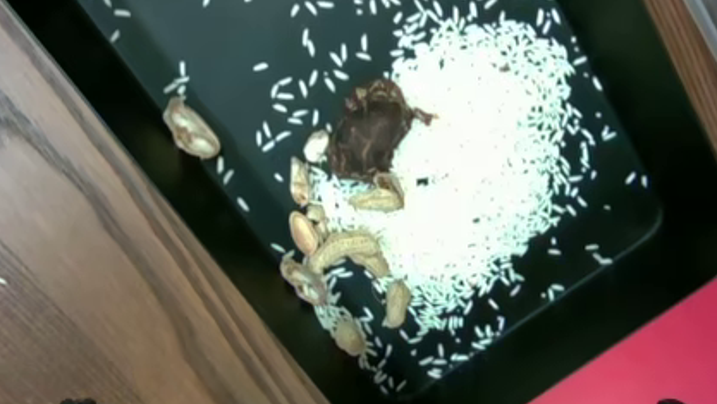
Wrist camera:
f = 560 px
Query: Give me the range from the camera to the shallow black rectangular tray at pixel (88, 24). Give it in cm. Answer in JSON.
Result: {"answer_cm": 22.8}
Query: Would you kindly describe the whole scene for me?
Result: A black tray sits on a wood-grain surface, holding a bright pile of white, rice-like grains with many more scattered around it. Several tan peanuts and shell pieces lie beside the pile, along with a dark brown, wrinkled item. A bright pinkish-red area shows in the lower right corner.
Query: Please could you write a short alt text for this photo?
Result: White grains, peanuts and a wrinkled brown item on a black tray
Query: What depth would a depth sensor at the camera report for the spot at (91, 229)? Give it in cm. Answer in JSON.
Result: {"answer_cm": 24.8}
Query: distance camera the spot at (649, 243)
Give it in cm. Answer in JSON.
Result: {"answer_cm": 26.3}
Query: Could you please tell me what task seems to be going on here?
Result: Possibly sorting mixed food items
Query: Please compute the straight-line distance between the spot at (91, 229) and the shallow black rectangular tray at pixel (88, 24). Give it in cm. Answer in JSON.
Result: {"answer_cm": 8.5}
